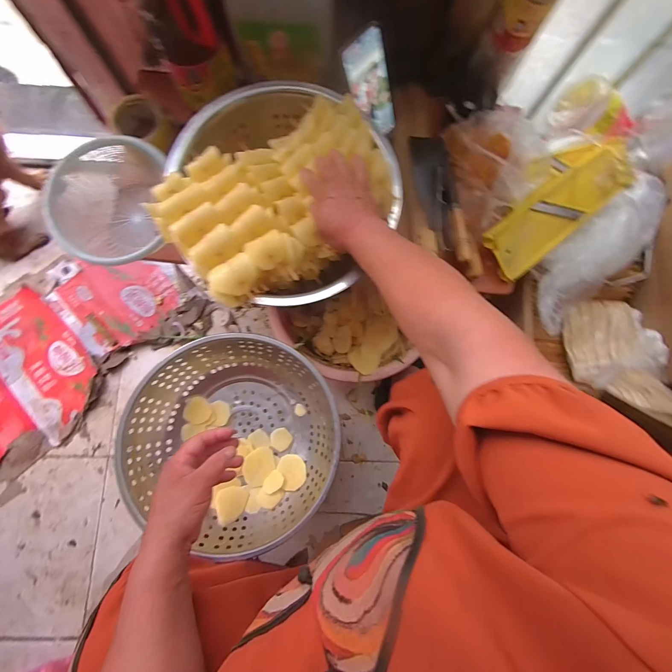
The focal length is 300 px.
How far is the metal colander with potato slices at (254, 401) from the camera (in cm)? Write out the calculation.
Opposite edges: (114, 446), (341, 446)
Physical size parallel to the image plane: about 38.8 cm
Size in pixels = 341 - 114 = 227 px
Depth = focal length * physical size / size in pixels = 300 * 38.8 / 227 = 51.3 cm
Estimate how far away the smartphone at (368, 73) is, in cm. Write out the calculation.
Opposite edges: (366, 27), (384, 136)
Physical size parallel to the image plane: about 18.3 cm
Size in pixels = sqrt((384 - 366)^2 + (136 - 27)^2) = 110 px
Depth = focal length * physical size / size in pixels = 300 * 18.3 / 110 = 49.9 cm
